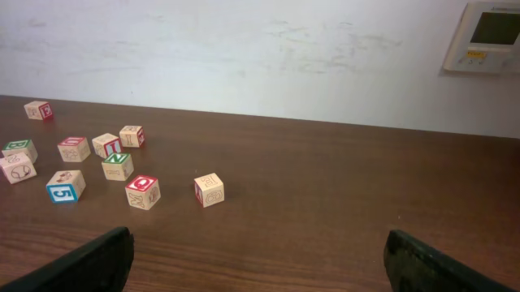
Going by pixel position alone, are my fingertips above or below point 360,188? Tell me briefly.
In the photo, the fingertips are below point 360,188.

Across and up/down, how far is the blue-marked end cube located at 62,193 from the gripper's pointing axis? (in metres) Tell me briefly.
It's 0.254 m left and 0.126 m down.

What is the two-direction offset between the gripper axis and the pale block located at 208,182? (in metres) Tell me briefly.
Go 0.067 m left and 0.120 m down.

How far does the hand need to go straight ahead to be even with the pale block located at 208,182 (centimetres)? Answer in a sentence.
The gripper's remaining advance to be level with the pale block located at 208,182 is 22.6 cm.

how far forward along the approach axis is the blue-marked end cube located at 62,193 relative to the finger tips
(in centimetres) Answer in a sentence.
Counting only the direction the gripper points, the blue-marked end cube located at 62,193 is ahead of the jaw tips by 20.8 cm.

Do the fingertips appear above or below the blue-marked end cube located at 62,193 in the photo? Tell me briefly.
In the photo, the fingertips are below the blue-marked end cube located at 62,193.

